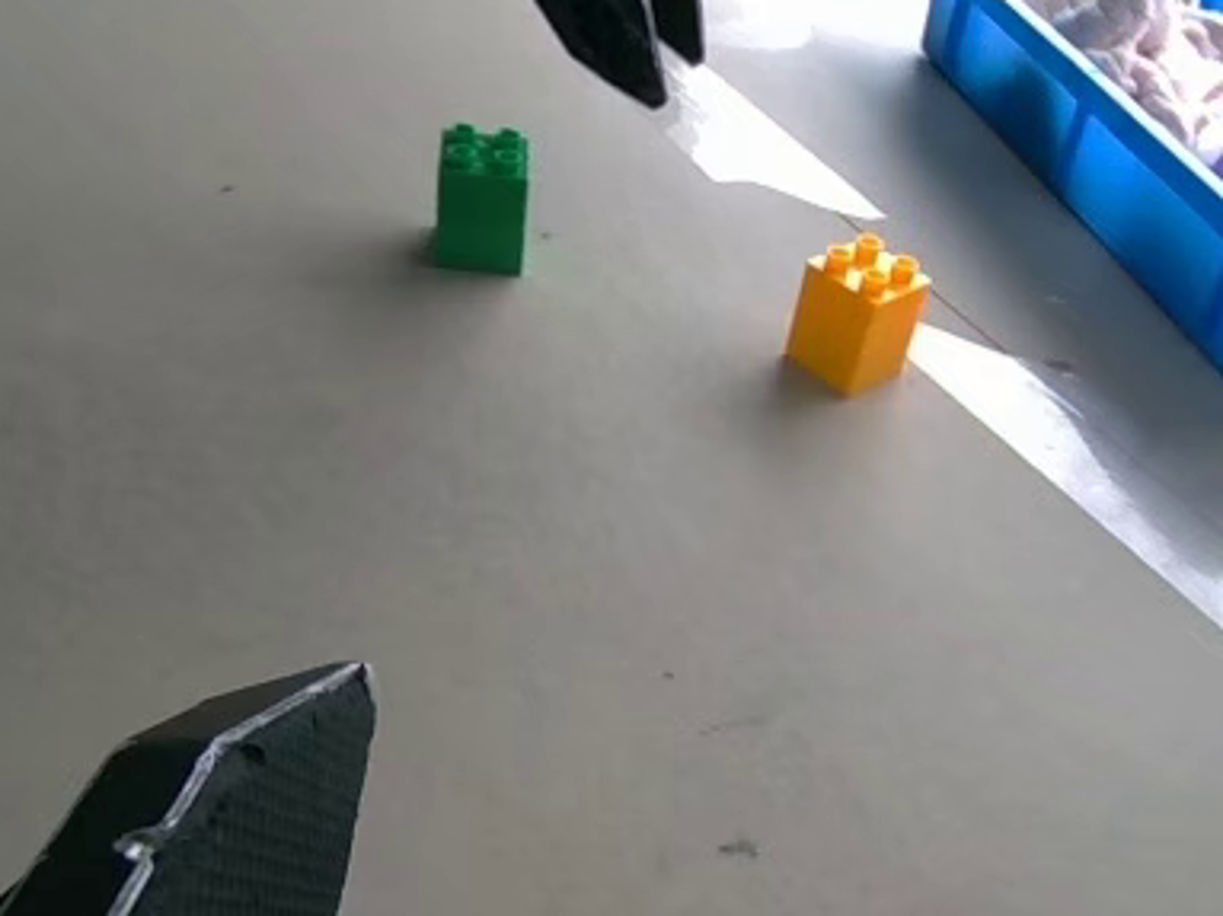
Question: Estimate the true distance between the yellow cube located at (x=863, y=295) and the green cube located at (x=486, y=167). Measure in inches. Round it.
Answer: Close to 5 in.

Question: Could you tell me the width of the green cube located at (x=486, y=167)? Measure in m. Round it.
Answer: Around 0.03 m, I'd say.

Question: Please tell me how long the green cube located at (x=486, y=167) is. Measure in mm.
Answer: About 45 mm.

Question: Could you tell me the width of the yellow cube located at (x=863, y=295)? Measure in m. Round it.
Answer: Somewhere near 0.04 m.

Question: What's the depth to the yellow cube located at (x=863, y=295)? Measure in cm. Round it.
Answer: Roughly 38 cm from the viewpoint.

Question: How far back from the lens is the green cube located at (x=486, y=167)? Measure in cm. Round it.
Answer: The depth is 41 cm.

